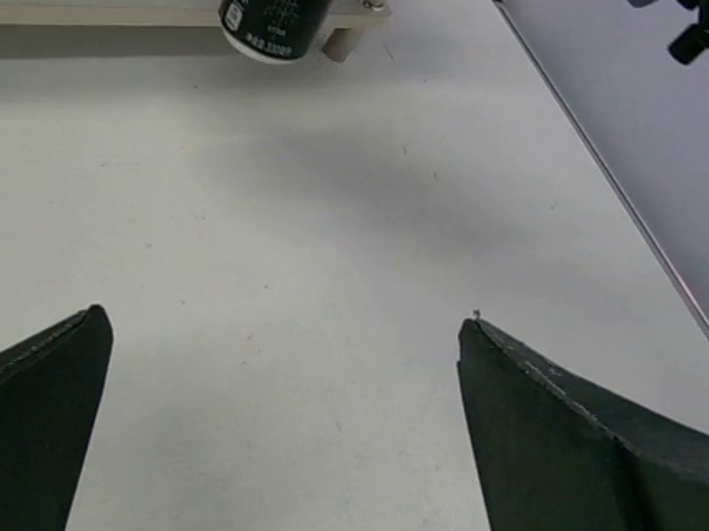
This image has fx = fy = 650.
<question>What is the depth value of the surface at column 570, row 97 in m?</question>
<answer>Somewhere near 0.871m.</answer>
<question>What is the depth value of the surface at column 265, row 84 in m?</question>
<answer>Somewhere near 0.544m.</answer>
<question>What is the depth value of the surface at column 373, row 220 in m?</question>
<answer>Somewhere near 0.526m.</answer>
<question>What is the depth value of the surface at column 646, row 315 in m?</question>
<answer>Somewhere near 0.656m.</answer>
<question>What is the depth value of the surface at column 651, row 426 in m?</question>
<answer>Somewhere near 0.089m.</answer>
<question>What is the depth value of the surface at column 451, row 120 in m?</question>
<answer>Somewhere near 0.660m.</answer>
